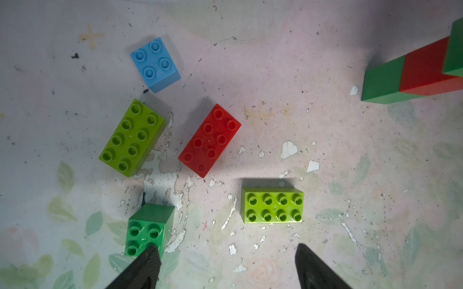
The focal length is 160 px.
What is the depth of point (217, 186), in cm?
18.1
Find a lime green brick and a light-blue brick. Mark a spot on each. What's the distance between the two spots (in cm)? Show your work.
Lime green brick: at (134, 139), depth ≈ 15.2 cm
Light-blue brick: at (153, 61), depth ≈ 14.9 cm
Difference across the image ≈ 6.9 cm
Depth difference = 15.2 - 14.9 = 0.3 cm
Distance = √(difference across the image² + depth difference²) = √(6.9² + 0.3²) = 6.9 cm
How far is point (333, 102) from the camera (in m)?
0.184
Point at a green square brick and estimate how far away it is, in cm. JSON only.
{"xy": [150, 223], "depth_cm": 14.1}
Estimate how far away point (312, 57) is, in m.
0.179
